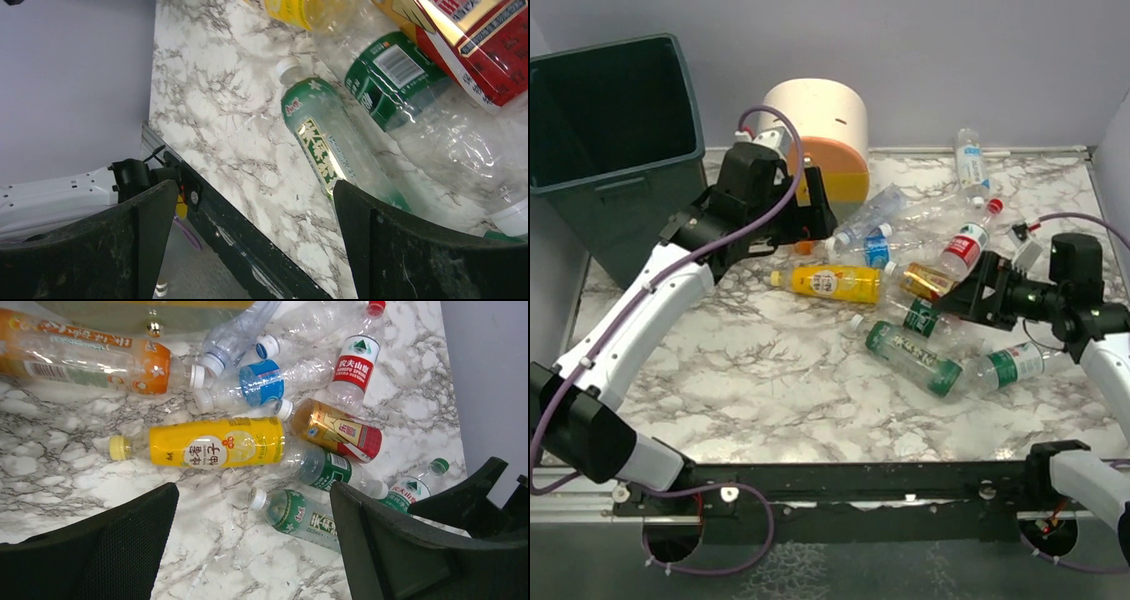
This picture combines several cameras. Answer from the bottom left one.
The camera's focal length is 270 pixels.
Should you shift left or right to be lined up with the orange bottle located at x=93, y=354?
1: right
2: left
2: left
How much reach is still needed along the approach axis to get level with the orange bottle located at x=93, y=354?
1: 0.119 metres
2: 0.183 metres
2: 0.183 metres
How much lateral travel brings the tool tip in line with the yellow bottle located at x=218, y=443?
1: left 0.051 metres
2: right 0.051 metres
1: left 0.051 metres
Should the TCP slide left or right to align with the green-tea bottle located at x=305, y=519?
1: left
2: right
2: right
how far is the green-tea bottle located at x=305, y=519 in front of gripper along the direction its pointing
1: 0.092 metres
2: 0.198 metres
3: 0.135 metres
1: 0.092 metres
